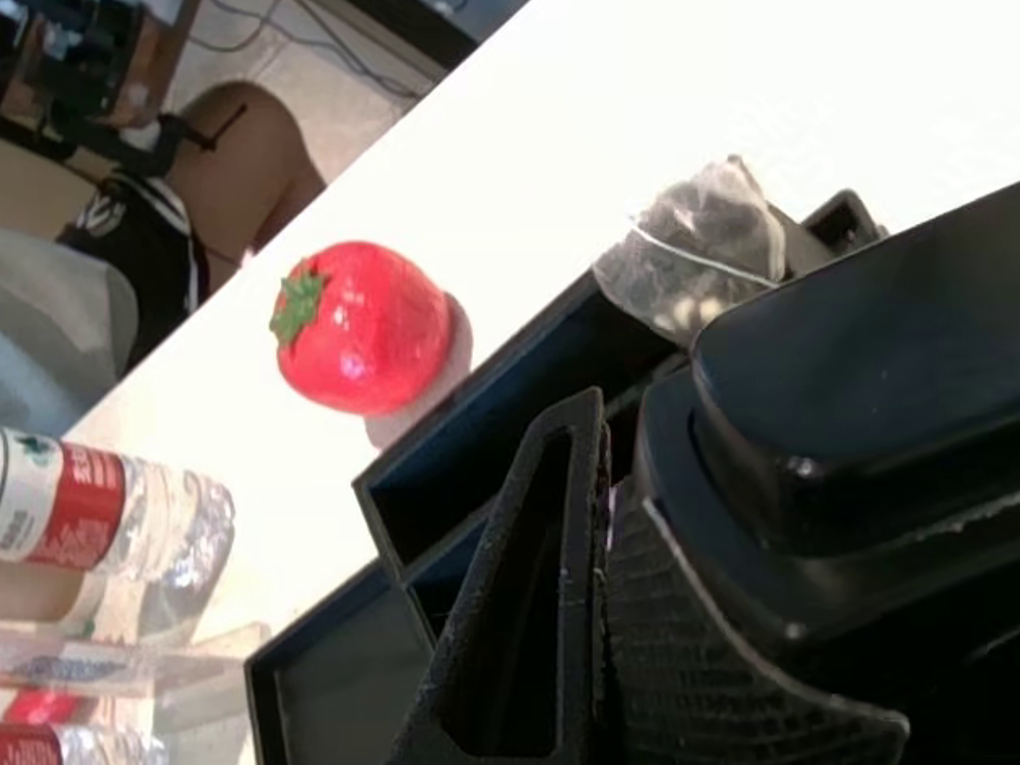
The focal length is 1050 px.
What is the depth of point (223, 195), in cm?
128.4
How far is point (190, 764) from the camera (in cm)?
54.8
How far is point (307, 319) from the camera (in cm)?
44.9
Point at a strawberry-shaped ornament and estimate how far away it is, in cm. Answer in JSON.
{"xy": [366, 327], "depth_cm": 44.4}
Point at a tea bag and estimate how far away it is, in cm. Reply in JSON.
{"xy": [705, 239], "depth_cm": 26.7}
